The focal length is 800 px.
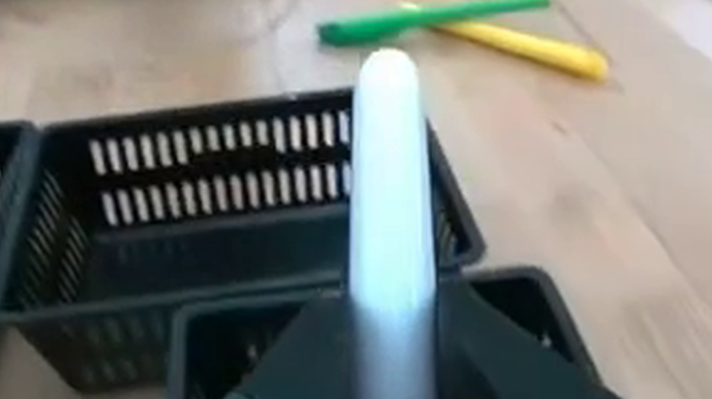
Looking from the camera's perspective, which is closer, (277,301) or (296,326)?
(296,326)

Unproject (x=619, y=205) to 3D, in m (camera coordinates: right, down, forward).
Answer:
(0.111, 0.003, 0.348)

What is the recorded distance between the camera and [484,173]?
370 millimetres

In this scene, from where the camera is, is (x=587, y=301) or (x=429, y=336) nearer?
(x=429, y=336)

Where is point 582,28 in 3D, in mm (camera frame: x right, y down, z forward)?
(132, -100, 475)

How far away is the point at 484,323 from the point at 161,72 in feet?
1.273

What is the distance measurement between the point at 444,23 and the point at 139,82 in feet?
0.588

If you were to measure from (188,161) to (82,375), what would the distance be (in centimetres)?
10.1

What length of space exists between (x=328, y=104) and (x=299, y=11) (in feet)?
0.662

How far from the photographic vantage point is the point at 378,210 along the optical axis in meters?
0.106

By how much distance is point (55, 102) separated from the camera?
16.91 inches

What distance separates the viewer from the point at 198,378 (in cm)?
22.3

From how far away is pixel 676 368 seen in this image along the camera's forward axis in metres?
0.281

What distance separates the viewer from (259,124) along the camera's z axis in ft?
1.085

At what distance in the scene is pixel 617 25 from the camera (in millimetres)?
477

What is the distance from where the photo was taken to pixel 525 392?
0.247 feet

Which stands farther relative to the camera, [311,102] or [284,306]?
[311,102]

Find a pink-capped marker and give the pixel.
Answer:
(390,269)
